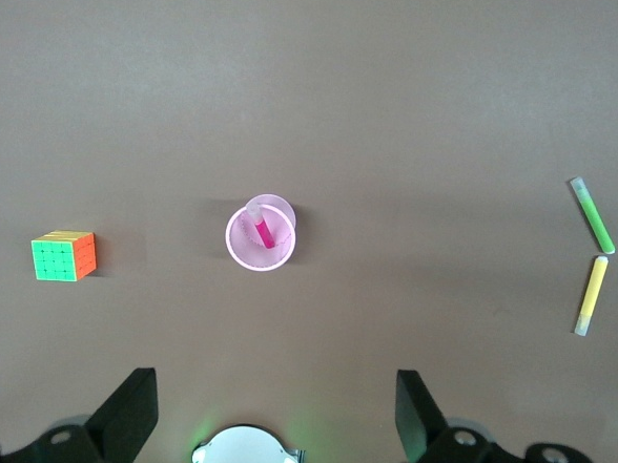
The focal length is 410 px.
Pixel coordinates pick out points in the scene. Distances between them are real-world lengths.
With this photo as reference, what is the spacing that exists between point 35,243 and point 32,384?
29.6 centimetres

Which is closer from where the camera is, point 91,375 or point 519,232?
point 519,232

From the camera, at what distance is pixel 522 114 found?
58.0 centimetres

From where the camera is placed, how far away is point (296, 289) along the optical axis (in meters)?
0.648

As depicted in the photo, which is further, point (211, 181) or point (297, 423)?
point (297, 423)

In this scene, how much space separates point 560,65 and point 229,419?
2.481 feet

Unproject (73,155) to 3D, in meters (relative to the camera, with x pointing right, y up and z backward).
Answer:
(-0.354, 0.113, -0.603)

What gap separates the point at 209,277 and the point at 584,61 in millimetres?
622

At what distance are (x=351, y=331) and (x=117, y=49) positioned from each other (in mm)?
546

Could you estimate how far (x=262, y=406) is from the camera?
701mm

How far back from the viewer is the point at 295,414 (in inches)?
27.71

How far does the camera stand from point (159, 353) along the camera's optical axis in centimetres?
68.0

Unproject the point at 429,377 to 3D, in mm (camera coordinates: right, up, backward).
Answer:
(203, -247, -682)

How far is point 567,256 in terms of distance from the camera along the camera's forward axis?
0.628m

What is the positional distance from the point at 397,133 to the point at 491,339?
368 mm

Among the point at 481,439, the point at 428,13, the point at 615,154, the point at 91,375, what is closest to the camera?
the point at 481,439

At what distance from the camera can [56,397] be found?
2.311 feet

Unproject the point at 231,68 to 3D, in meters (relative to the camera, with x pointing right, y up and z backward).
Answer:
(-0.108, 0.228, -0.571)

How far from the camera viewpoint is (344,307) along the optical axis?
654 mm

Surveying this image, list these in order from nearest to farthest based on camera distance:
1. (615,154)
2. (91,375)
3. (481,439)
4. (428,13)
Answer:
(481,439)
(428,13)
(615,154)
(91,375)

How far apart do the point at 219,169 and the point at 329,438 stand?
19.81 inches

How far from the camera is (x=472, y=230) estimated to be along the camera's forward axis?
621 mm
